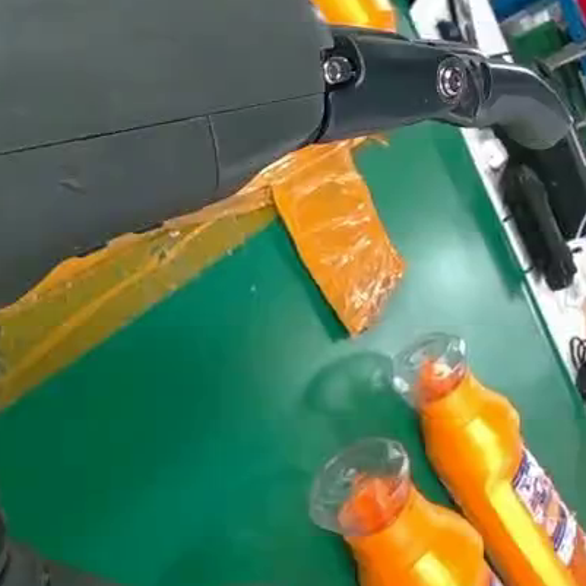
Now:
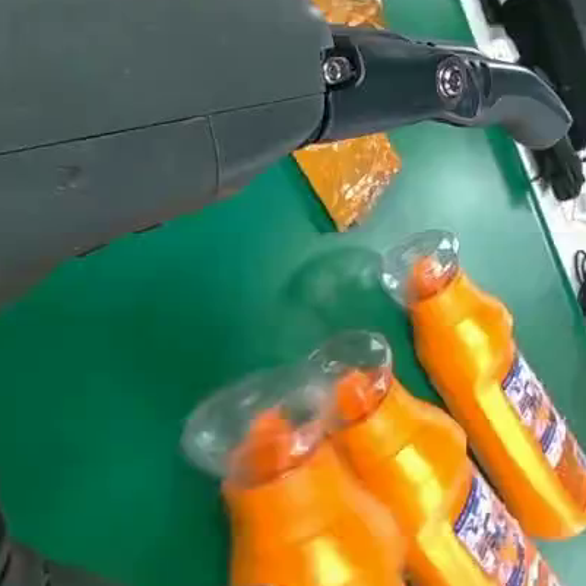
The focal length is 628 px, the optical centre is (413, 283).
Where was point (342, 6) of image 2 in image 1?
hidden
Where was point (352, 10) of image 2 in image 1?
hidden
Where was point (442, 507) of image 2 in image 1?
out of view
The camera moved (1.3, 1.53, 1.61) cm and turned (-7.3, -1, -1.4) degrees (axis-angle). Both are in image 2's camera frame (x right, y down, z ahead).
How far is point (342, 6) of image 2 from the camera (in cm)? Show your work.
Same point in image 1: hidden, so can't triangulate
Depth by eye: about 46.9 cm
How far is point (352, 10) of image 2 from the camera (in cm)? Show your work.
Same point in image 1: hidden, so can't triangulate
Depth by eye: about 48.4 cm
